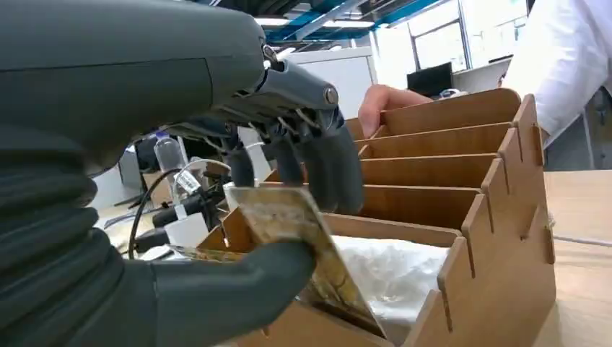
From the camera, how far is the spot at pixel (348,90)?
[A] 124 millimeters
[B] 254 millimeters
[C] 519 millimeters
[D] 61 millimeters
C
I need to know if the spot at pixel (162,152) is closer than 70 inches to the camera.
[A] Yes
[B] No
A
